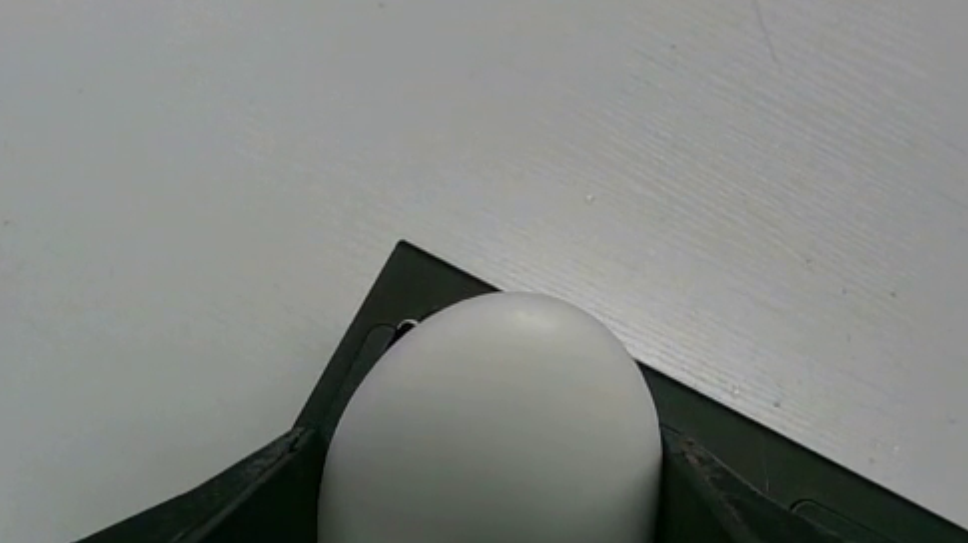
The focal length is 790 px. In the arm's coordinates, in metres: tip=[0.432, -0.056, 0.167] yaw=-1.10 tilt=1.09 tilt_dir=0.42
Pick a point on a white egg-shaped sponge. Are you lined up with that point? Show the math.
White egg-shaped sponge: pixel (487, 446)
Where the gripper would land if lowered straight down: (487, 451)
Error right in the picture ~ 0.000 m
Error up in the picture ~ -0.001 m
Picture right, in the arm's axes = (cos(yaw), sin(yaw)) = (cos(-1.10), sin(-1.10)) = (0.454, -0.891)
Picture up, in the arm's axes = (-sin(yaw), cos(yaw)) = (0.891, 0.454)
Move = error right * picture right + error up * picture up = 0.000 * (0.454, -0.891) + (-0.001) * (0.891, 0.454) = (-0.001, 0.000) m
Target = tip + move = (0.432, -0.056) + (-0.001, 0.000) = (0.431, -0.056) m
Length of the move = sqrt((-0.001)**2 + 0.000**2) = 0.001 m
Lined up (within 0.02 m)? 0.001 < 0.02, so yes
